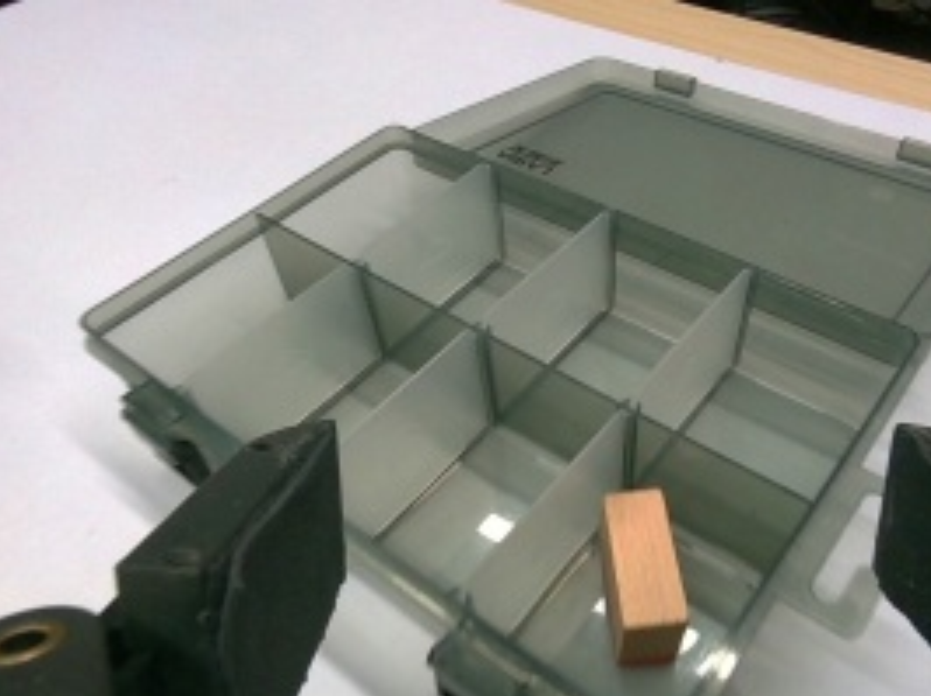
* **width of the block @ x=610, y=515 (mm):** 17
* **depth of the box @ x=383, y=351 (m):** 0.251
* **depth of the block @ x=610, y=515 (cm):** 18.4
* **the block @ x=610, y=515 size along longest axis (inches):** 1.6
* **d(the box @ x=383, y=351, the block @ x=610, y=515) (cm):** 10.7
